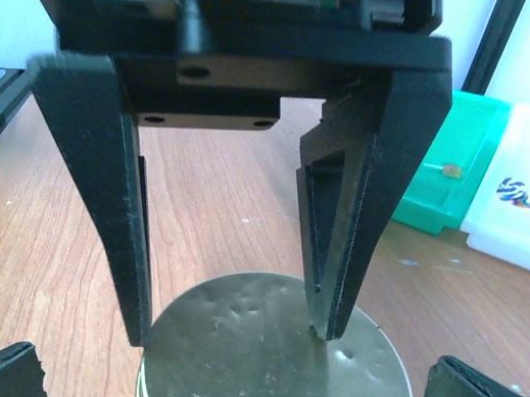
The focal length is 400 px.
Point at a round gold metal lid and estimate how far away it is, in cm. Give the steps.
Location: (244, 395)
Endpoints: (139, 375), (405, 375)
Apparent size = 405 - 139 = 266 px
Physical size: about 7.9 cm
Depth = focal length * physical size / apparent size = 400 * 7.9 / 266 = 11.9 cm
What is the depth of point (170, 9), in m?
0.09
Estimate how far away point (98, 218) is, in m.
0.10
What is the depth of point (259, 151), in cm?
42.0
